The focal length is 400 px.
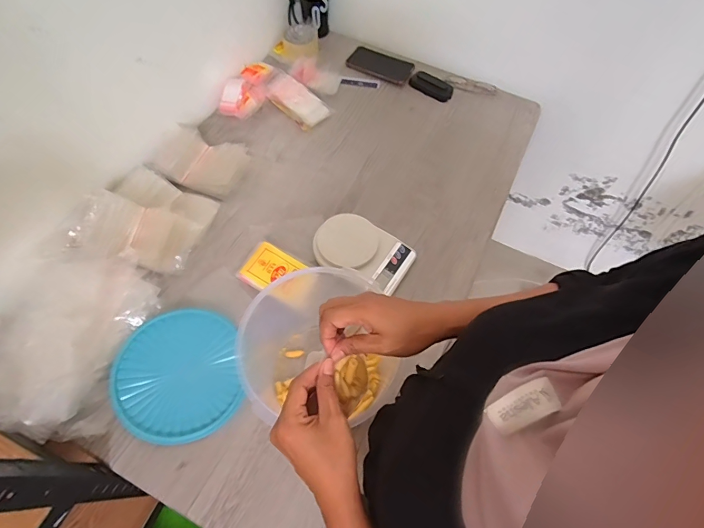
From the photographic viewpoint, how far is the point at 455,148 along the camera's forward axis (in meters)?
0.913

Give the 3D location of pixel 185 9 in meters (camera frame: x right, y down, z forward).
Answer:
(-0.361, -0.551, 0.869)

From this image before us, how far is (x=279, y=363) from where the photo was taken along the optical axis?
666 mm

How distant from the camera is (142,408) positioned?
625mm

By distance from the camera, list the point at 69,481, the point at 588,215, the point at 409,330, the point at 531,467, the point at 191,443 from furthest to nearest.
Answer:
the point at 588,215 > the point at 191,443 > the point at 69,481 > the point at 409,330 > the point at 531,467

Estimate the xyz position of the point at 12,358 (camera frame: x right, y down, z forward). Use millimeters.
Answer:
(-477, 133, 565)

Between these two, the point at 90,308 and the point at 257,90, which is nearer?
the point at 90,308

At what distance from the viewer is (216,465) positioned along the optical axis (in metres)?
0.604

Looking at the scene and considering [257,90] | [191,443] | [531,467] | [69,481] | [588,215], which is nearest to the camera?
[531,467]

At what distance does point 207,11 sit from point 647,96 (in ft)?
3.351

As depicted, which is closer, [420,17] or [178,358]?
[178,358]

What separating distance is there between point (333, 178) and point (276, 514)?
23.56 inches

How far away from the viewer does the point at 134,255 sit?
0.713 metres

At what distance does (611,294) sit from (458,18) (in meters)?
0.864

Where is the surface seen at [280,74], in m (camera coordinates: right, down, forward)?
(-0.165, -0.439, 0.929)

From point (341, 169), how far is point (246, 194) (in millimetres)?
201

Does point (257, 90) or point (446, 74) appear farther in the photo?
point (446, 74)

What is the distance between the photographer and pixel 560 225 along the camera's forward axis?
1.325m

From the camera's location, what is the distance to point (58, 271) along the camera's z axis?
2.130ft

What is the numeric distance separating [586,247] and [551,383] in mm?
1288

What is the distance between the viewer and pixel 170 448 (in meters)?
0.606

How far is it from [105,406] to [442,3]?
1031 mm

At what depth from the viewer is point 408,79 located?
0.984 meters
